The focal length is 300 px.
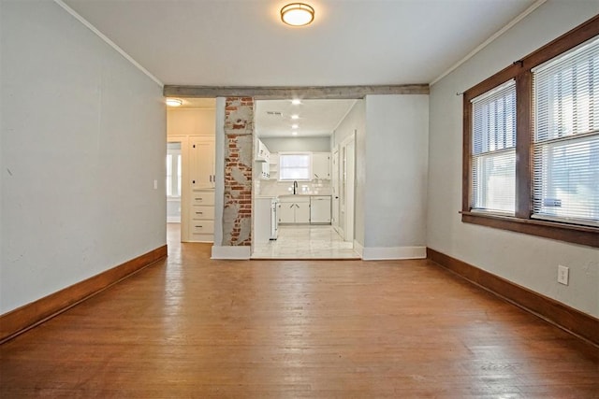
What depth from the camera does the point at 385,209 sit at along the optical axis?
15.3 feet

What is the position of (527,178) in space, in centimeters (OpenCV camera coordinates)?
(201, -19, 268)

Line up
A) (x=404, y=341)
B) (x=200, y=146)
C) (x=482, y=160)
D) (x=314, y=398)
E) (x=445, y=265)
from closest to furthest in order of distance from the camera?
(x=314, y=398)
(x=404, y=341)
(x=482, y=160)
(x=445, y=265)
(x=200, y=146)

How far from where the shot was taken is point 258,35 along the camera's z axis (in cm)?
309

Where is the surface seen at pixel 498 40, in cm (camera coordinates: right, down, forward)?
(200, -160, 306)

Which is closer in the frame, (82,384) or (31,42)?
(82,384)

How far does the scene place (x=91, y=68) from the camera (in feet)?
9.91

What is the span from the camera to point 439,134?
4324 mm

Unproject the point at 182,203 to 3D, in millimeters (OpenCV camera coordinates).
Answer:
(-2357, 76, 6156)

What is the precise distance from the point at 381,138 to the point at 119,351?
161 inches

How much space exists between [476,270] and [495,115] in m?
1.70

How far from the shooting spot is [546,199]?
253 centimetres

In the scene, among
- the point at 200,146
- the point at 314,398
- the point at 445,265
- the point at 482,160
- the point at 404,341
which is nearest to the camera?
the point at 314,398

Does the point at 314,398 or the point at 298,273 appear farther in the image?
the point at 298,273

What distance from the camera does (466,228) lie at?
3664 mm

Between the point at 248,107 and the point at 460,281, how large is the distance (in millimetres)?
3767

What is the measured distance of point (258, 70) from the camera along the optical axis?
4.02 m

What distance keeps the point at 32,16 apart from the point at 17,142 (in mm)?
1007

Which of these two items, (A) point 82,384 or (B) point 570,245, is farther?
(B) point 570,245

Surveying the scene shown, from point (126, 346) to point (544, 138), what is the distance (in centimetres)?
354

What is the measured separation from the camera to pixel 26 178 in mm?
2279

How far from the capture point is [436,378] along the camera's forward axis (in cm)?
166

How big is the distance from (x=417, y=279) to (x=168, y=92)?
4.37 metres
